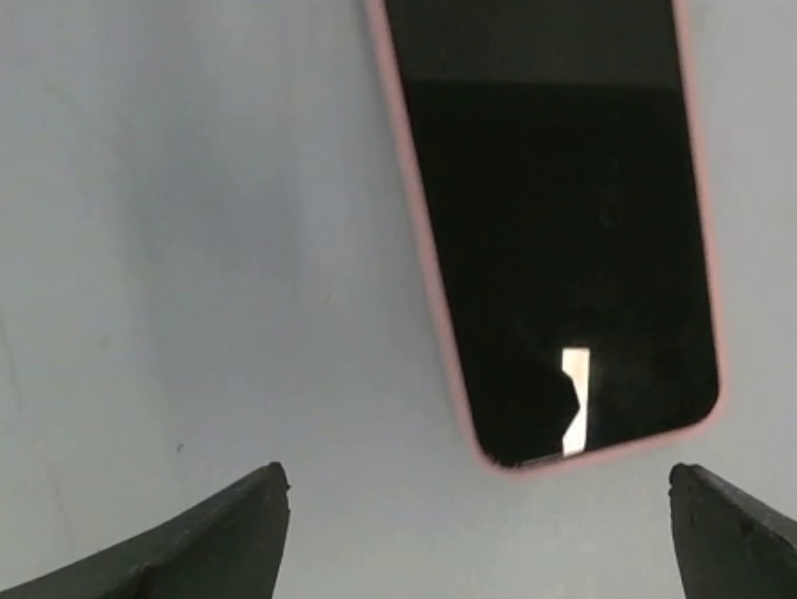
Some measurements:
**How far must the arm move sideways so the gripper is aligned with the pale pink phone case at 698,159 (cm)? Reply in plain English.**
The arm's lateral step to align the jaws with the pale pink phone case at 698,159 is 5.9 centimeters right.

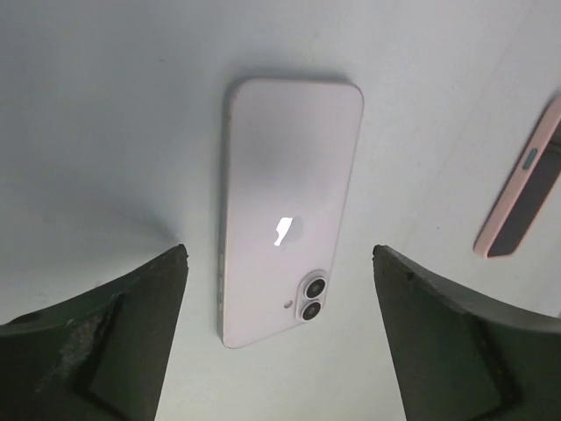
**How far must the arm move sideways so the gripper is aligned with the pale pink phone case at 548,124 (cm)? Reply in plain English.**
The arm's lateral step to align the jaws with the pale pink phone case at 548,124 is 22.2 centimeters right.

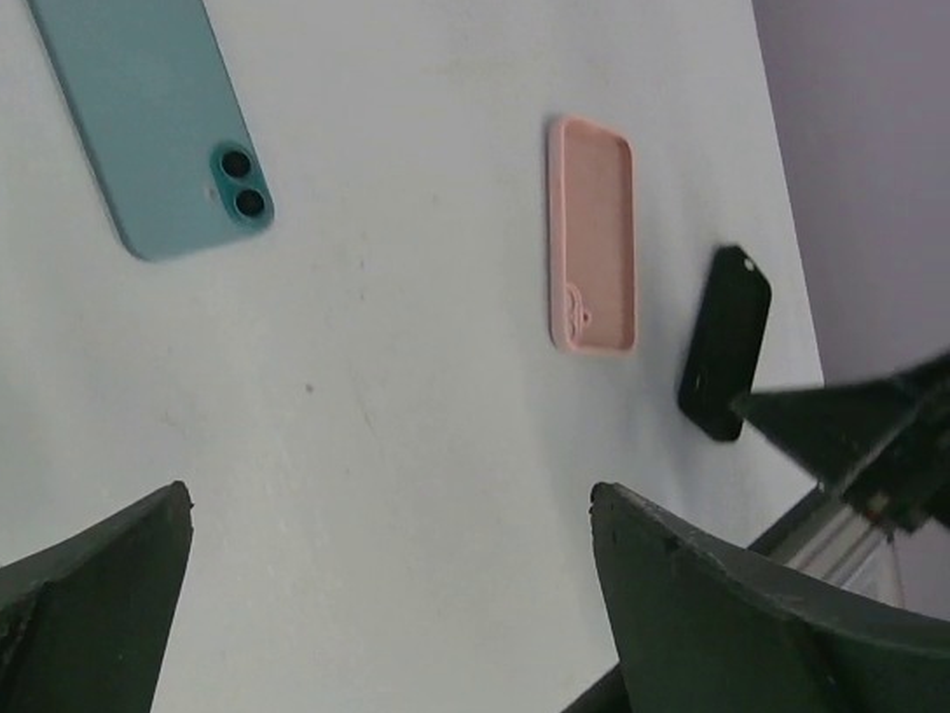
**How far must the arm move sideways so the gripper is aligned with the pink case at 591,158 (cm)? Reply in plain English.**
The arm's lateral step to align the jaws with the pink case at 591,158 is 13.2 centimeters right.

